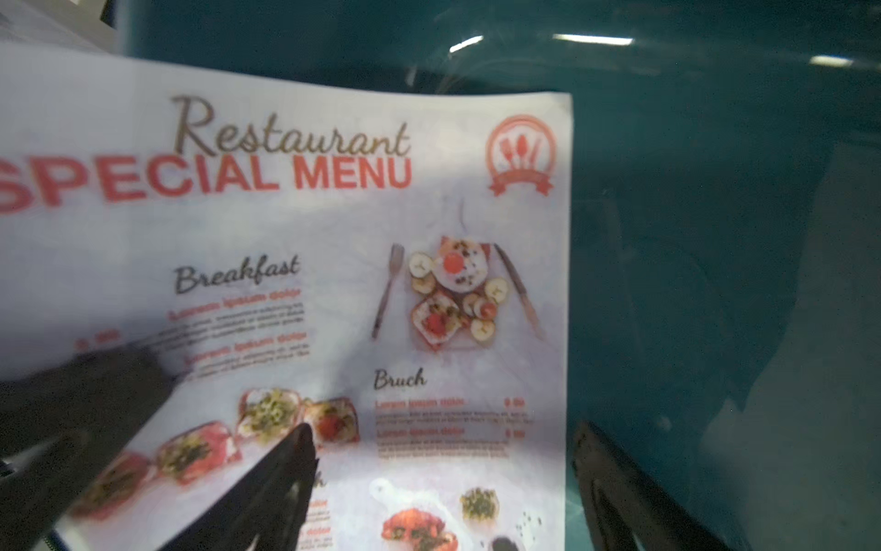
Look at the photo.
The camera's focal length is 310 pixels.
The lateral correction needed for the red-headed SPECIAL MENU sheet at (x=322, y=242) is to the left.
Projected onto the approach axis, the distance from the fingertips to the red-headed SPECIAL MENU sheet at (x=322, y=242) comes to 2.6 centimeters.
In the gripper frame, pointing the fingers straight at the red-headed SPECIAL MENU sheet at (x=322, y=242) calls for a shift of 3.8 centimeters to the left and 5.2 centimeters up.
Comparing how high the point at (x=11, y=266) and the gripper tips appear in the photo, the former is higher.
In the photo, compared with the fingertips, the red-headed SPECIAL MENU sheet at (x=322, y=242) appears higher.
